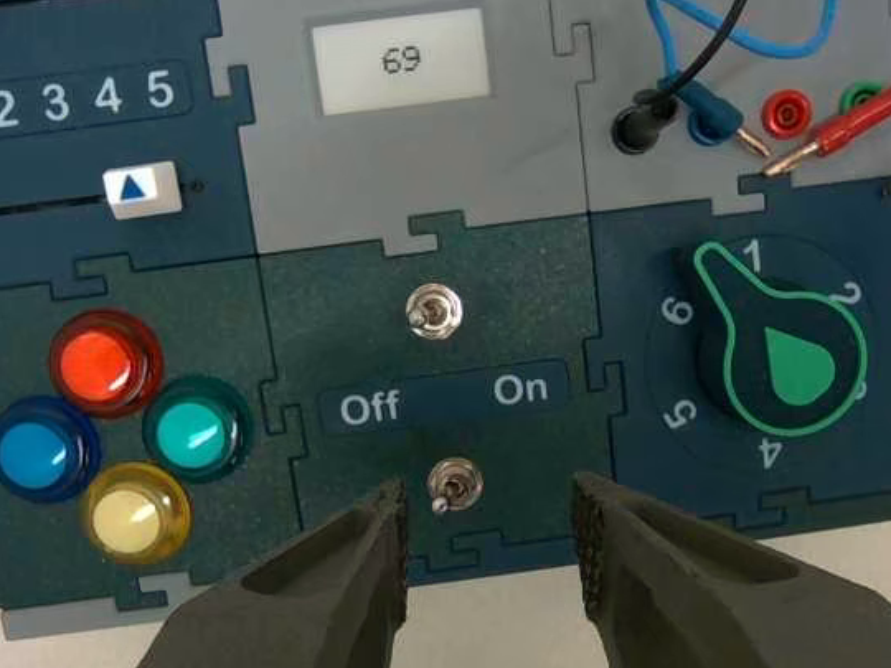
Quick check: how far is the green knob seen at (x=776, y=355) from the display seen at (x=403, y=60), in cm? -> 13.7 cm
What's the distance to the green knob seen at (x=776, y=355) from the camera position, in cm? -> 20.3 cm
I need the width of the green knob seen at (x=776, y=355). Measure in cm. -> 4.9 cm
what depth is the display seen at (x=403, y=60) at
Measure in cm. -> 20.6 cm
